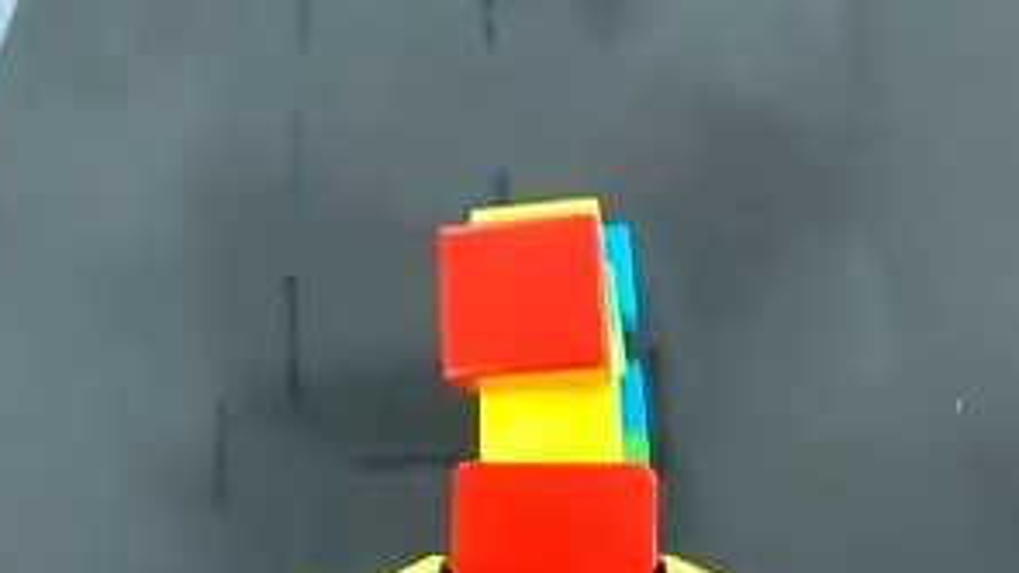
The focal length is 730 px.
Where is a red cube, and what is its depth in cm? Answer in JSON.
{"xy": [550, 554], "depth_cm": 10.5}
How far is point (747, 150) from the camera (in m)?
0.26
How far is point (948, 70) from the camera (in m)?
0.26
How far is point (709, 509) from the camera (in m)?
0.23
